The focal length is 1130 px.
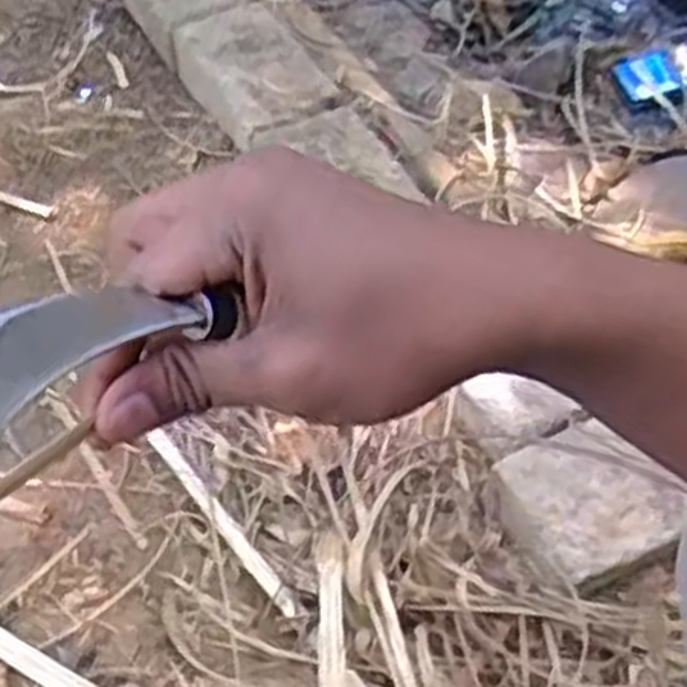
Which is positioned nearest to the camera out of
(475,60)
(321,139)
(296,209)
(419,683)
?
(296,209)

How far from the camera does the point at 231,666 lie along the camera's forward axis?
77.1 centimetres

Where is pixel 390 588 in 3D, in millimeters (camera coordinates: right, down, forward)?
(31, 165, 756)

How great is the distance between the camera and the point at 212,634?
789mm

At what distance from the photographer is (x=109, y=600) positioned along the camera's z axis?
0.816 metres

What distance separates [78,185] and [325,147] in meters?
0.267

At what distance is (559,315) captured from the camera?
0.988 feet

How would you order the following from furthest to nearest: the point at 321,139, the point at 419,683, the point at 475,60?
the point at 475,60 → the point at 321,139 → the point at 419,683

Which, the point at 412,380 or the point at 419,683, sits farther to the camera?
the point at 419,683

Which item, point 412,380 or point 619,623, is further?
point 619,623

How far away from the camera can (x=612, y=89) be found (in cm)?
127.3

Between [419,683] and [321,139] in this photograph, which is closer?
[419,683]

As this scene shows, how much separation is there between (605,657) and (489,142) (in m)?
0.525

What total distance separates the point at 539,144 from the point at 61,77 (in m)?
0.549

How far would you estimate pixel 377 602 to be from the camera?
2.476ft

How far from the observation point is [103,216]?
113.7 centimetres

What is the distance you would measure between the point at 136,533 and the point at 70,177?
0.460m

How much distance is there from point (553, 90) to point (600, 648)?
64.0 centimetres

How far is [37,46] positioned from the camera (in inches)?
53.84

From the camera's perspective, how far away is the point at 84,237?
1114mm

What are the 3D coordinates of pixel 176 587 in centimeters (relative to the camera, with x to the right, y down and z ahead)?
(-12.4, 18.1, 82.1)

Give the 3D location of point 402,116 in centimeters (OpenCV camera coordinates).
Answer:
(5.7, -22.5, 113.6)

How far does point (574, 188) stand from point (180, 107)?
0.441m
